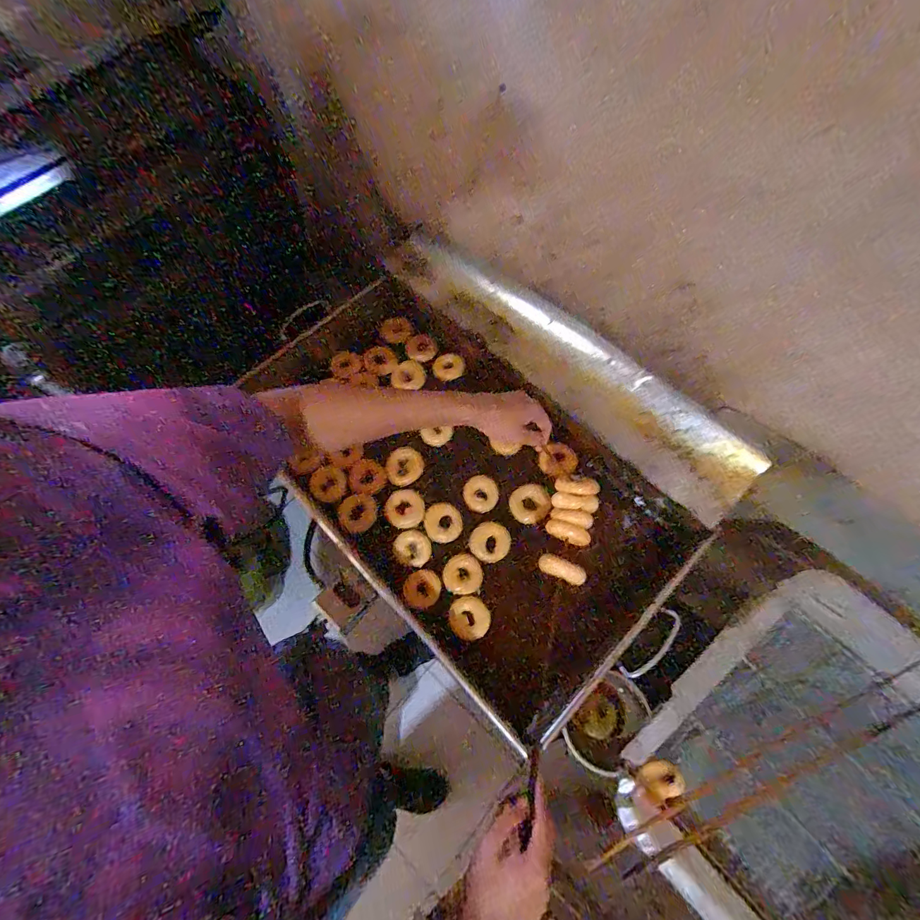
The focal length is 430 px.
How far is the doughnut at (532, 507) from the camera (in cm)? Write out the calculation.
Edge pixels: (508, 504), (551, 504)
True span ≈ 8.5 cm
Span in the image = 551 - 508 = 43 px
Depth = focal length · true span / span in the image = 430 · 8.5 / 43 = 85.0 cm
